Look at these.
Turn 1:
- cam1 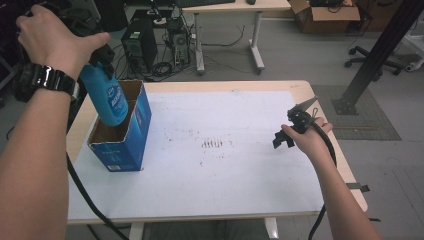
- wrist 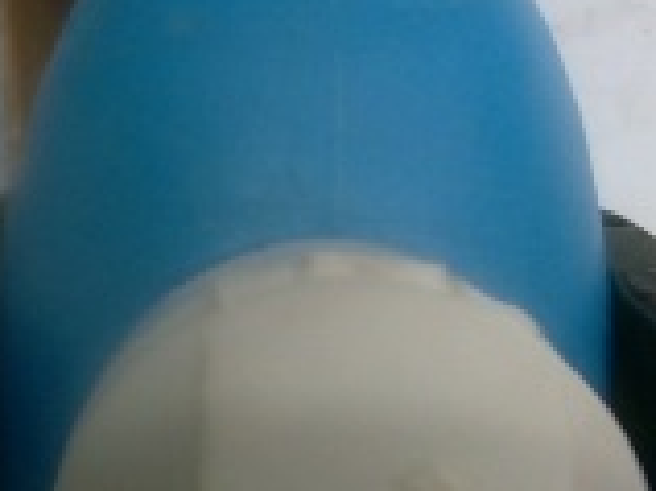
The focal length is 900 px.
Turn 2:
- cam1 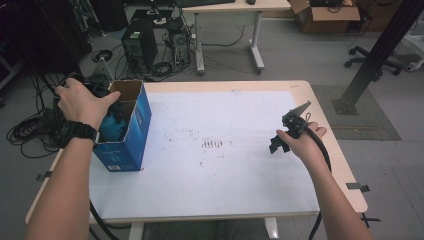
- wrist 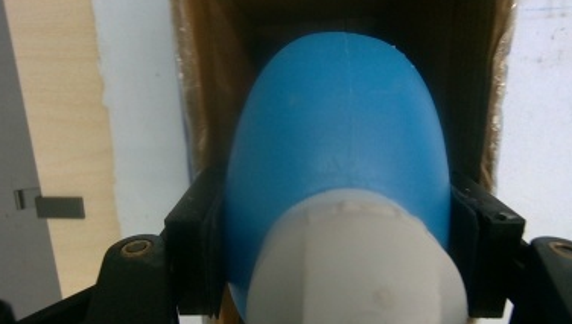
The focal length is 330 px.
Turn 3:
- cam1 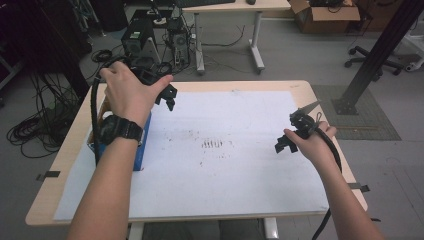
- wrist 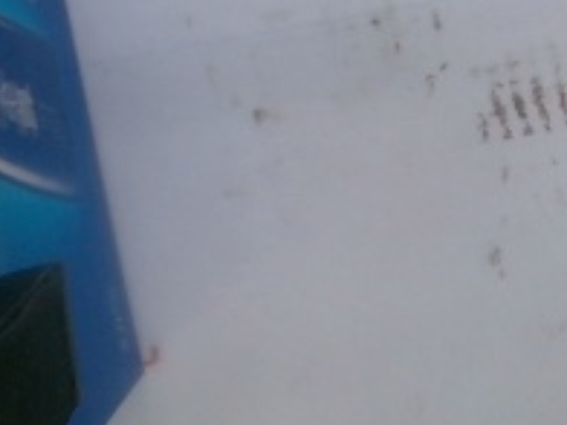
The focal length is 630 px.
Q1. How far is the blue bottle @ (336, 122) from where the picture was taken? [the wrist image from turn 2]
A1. 7.5 cm

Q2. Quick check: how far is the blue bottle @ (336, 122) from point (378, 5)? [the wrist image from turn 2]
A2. 16.2 cm

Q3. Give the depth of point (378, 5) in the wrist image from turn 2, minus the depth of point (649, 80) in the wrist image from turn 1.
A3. -23.5 cm

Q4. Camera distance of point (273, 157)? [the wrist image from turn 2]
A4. 7.6 cm

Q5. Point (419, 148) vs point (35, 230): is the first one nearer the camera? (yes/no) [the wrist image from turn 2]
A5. Yes

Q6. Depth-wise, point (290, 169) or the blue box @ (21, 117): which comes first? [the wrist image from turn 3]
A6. The blue box @ (21, 117)

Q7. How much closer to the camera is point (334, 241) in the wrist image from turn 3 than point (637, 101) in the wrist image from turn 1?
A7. 11.1 cm

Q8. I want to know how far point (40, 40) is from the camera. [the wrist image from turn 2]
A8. 27.4 cm

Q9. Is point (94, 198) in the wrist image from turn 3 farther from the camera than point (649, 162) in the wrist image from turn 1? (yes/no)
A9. No

